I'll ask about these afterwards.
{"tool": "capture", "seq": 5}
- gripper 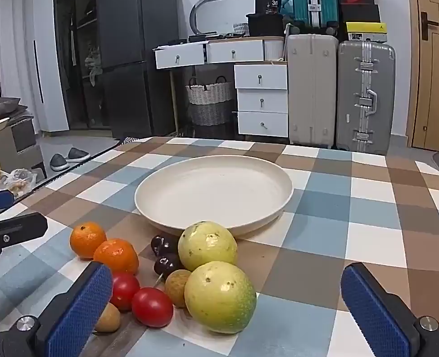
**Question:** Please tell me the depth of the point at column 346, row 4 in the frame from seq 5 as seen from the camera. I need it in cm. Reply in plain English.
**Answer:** Maybe 135.2 cm.

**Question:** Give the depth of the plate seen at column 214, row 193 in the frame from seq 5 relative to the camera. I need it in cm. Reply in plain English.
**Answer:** About 37.2 cm.

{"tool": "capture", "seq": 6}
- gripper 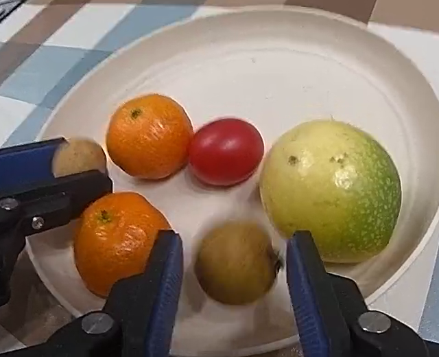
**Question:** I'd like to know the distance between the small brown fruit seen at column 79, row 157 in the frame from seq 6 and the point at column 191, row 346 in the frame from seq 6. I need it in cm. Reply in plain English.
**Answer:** They're about 9.1 cm apart.

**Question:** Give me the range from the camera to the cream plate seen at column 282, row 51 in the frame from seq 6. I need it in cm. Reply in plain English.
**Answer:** Close to 23.7 cm.

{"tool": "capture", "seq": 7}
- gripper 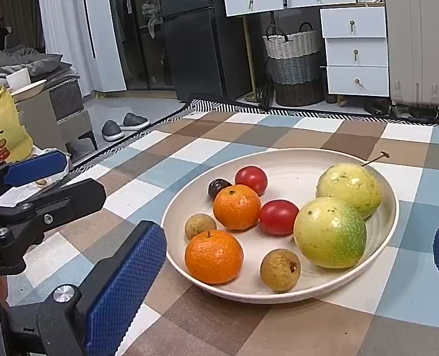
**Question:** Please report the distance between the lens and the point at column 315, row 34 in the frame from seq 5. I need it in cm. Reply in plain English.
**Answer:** Depth: 146.3 cm.

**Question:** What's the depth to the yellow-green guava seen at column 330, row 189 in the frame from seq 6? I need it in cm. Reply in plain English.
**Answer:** I'd estimate 12.5 cm.

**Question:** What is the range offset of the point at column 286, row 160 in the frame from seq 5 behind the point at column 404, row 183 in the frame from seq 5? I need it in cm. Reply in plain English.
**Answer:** Close to 10.9 cm.

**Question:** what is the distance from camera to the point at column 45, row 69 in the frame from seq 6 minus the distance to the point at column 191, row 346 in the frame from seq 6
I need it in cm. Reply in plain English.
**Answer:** The gap is 17.4 cm.

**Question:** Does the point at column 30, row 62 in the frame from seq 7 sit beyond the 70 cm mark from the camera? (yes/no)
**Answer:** Yes

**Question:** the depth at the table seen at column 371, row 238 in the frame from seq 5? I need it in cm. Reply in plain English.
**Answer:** It's roughly 25.6 cm from the lens.

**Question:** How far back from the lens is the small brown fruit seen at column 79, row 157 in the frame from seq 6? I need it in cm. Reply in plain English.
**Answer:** It's 17.3 cm away.

